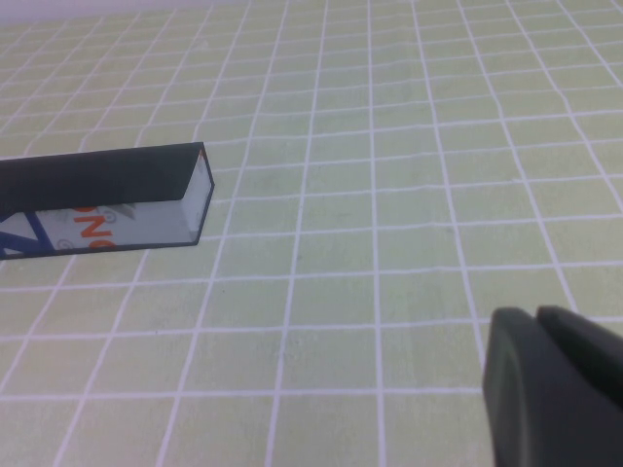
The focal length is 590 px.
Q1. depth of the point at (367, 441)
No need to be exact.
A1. about 27cm

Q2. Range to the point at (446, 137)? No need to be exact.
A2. about 46cm

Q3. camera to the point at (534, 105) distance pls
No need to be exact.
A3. about 48cm

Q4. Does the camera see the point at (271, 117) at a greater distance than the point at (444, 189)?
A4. yep

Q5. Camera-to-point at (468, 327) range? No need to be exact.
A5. about 31cm

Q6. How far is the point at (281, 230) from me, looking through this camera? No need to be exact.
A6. about 39cm

